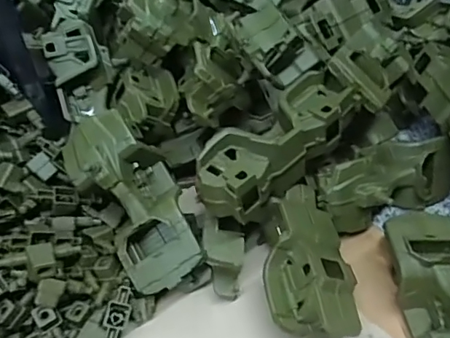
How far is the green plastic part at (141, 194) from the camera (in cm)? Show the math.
Edges: (85, 118), (181, 280)
True size: about 17.7 cm
Size in the image = sqrt((181 - 85)^2 + (280 - 118)^2) = 188 px
Focal length: about 480 px
Depth = focal length * true size / size in the image = 480 * 17.7 / 188 = 45.2 cm
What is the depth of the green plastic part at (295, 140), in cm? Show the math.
Edges: (335, 78), (206, 207)
True size: about 17.7 cm
Size in the image = sqrt((335 - 206)^2 + (207 - 78)^2) = 182 px
Depth = focal length * true size / size in the image = 480 * 17.7 / 182 = 46.7 cm
